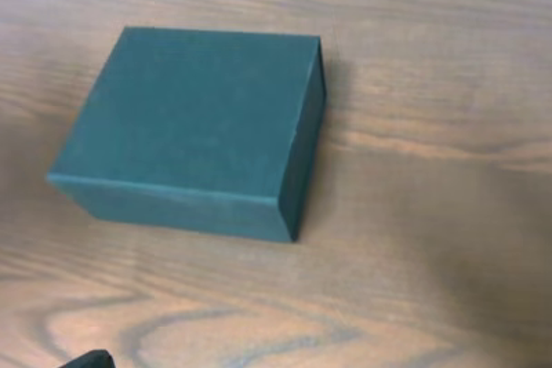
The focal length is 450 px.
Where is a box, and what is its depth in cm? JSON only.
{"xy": [185, 157], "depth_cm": 36.4}
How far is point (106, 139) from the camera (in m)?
0.38
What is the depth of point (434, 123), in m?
0.46
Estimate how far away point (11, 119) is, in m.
0.52
